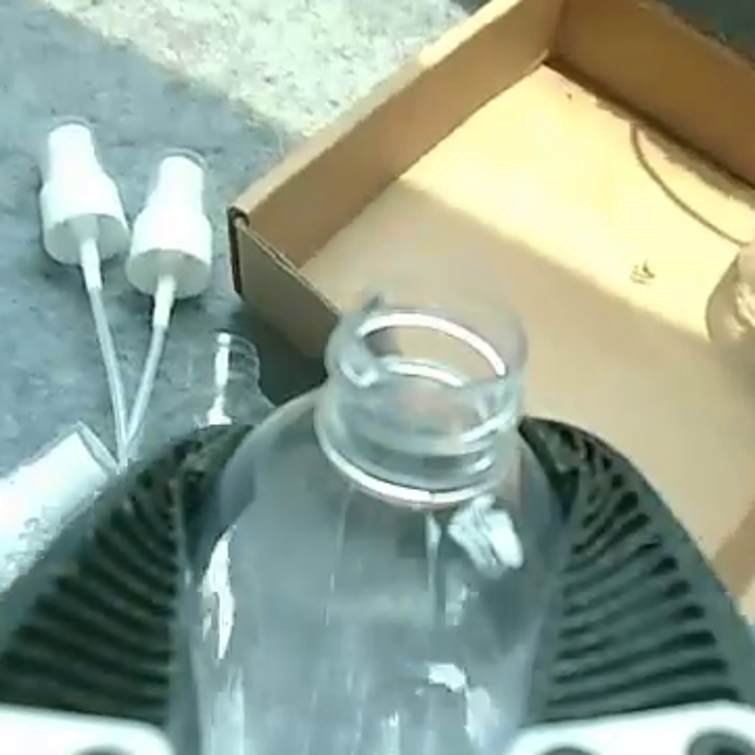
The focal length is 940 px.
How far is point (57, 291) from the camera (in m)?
0.271
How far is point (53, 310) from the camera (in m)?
0.268
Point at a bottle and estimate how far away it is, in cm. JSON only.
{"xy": [379, 528], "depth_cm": 9.6}
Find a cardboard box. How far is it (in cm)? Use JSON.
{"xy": [578, 151], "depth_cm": 31.6}
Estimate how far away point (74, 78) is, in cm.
31.6
